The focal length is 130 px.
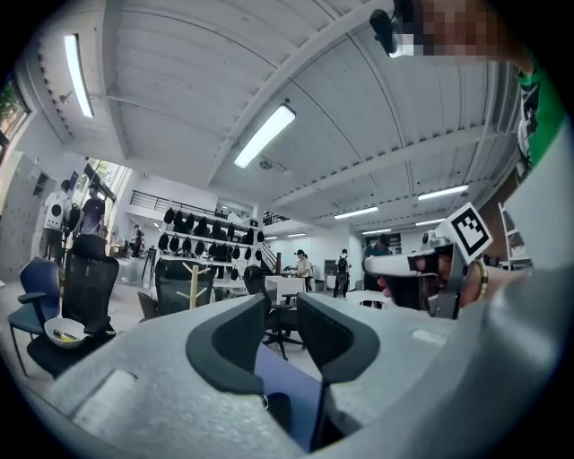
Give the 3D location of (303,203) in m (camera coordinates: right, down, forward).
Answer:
(0.572, -0.730, 3.978)

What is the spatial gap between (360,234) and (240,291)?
5.444 metres

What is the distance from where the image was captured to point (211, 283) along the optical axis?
1.147 meters

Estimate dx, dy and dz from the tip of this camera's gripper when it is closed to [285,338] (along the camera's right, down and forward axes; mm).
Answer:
(8, 1402, 1367)

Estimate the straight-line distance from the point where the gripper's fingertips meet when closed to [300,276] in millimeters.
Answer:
3631

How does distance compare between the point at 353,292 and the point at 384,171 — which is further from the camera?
the point at 384,171

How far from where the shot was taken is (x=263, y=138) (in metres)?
1.414

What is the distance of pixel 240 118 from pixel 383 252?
2796mm

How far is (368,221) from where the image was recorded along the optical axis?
5.188m

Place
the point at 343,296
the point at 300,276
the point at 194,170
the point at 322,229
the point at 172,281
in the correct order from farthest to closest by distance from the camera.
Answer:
the point at 322,229, the point at 343,296, the point at 300,276, the point at 194,170, the point at 172,281

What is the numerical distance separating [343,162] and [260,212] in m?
2.428

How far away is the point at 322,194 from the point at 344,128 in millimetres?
1980

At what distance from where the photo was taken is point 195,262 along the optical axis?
1.106 meters

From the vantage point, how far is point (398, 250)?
4.968 meters

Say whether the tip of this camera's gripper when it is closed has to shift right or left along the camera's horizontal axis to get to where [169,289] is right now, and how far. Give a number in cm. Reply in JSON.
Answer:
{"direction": "left", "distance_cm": 98.0}

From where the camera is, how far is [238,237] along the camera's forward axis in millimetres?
2833

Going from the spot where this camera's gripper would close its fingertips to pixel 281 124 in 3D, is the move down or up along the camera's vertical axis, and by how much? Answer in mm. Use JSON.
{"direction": "up", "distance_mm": 1137}

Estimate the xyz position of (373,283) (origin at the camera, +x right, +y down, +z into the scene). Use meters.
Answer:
(1.494, 0.948, 1.934)

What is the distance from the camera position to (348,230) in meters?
5.038

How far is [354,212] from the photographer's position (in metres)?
3.379

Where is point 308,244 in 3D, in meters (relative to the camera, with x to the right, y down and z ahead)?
(1.076, 0.744, 5.844)

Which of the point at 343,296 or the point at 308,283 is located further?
the point at 343,296

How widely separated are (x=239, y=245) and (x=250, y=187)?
1.499 metres

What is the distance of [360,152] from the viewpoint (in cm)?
189.9

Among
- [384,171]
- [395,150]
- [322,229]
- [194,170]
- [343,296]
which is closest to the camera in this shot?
[395,150]

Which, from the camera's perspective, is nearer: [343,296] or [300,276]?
[300,276]

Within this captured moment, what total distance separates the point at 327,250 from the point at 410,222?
3694 mm
